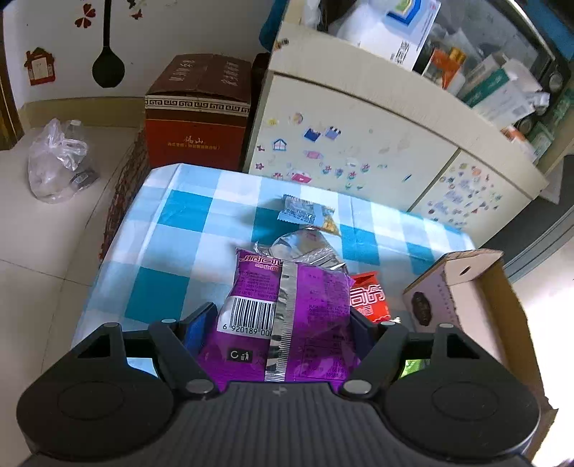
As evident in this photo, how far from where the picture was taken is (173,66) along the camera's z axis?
47.0cm

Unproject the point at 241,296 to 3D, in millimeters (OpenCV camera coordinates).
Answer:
(-19, 25, 132)

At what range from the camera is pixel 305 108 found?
0.886 ft

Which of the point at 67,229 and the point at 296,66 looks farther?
the point at 67,229

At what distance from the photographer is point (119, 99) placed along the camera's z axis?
658 mm

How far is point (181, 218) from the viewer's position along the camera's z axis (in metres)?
0.286

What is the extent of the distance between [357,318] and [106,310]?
0.220m

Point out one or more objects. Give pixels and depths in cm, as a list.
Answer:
- purple snack packet [287, 309]: 13.1 cm
- red packet [370, 298]: 25.1 cm
- blue-and-white checked table [179, 234]: 27.5 cm
- cream cabinet [359, 144]: 30.5 cm
- red carton [197, 119]: 45.1 cm

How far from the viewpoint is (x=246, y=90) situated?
462mm

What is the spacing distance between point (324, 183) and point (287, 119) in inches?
4.37

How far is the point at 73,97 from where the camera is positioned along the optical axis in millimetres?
612

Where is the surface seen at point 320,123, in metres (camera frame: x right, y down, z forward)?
(0.048, -0.142, 0.285)

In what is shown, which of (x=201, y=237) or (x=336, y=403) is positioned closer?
(x=336, y=403)

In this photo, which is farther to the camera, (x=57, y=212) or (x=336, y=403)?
(x=57, y=212)

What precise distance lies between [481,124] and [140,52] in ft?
2.733

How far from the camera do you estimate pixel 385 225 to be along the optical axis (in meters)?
0.363

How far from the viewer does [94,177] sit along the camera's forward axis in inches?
23.62

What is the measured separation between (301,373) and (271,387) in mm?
61
